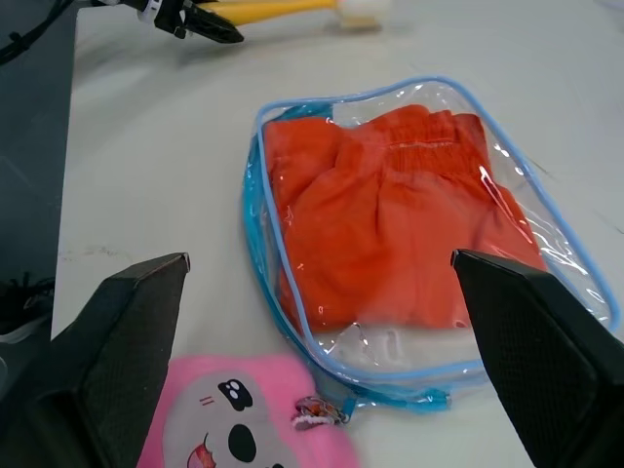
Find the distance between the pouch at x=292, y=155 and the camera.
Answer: about 28.7 centimeters
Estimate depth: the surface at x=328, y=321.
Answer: about 22.3 centimeters
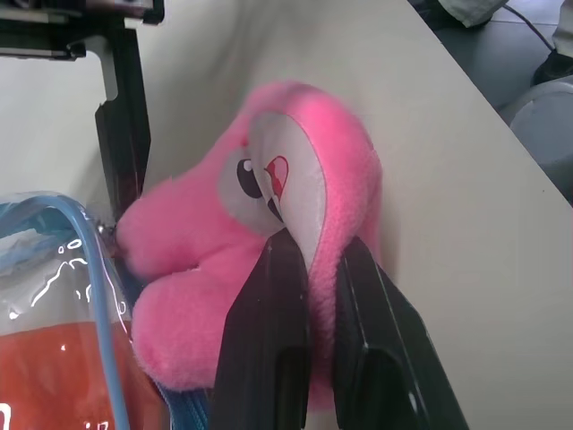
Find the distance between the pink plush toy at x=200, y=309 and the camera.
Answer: about 9.1 centimeters
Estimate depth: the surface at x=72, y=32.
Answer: about 12.7 centimeters
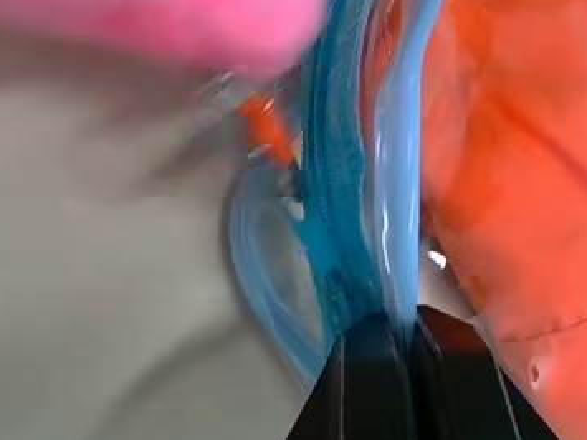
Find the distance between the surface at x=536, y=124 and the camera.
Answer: about 13.8 centimeters
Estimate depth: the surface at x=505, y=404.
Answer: about 6.6 centimeters
